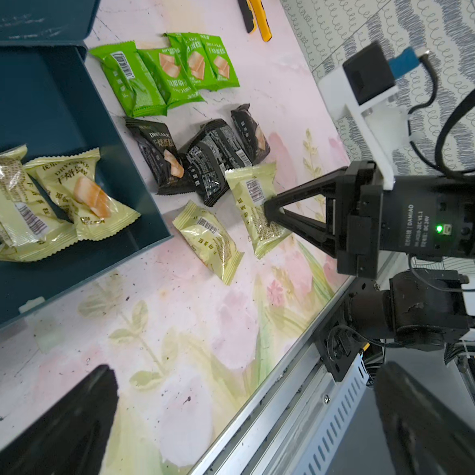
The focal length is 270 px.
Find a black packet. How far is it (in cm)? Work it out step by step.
Pixel: (151, 133)
Edges: (145, 160), (175, 146)
Span in pixels = sqrt((175 - 145)^2 + (160 - 146)^2) = 33 px
Real span: about 3.3 cm
Depth = focal length * real span / span in pixels = 270 * 3.3 / 33 = 27.0 cm
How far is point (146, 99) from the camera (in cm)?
28.4
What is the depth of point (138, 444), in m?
0.215
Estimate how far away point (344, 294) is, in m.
0.440
